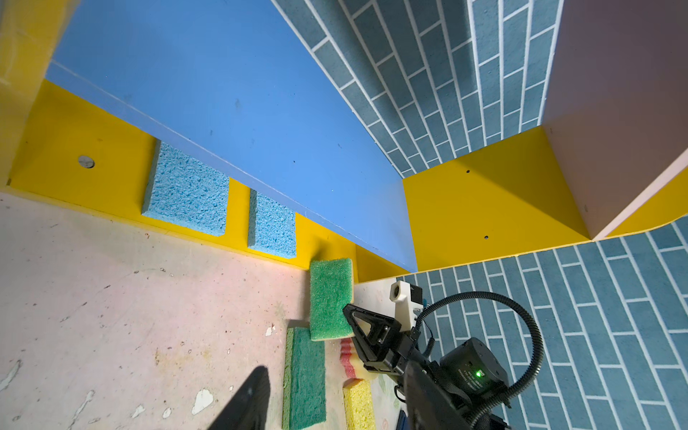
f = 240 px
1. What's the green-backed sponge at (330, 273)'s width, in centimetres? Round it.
Approx. 6 centimetres.
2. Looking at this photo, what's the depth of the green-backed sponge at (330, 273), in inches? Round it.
Approx. 15 inches.
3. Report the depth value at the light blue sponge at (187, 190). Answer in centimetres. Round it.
Approx. 25 centimetres.
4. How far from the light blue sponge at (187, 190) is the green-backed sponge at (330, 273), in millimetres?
Approx. 222 millimetres.
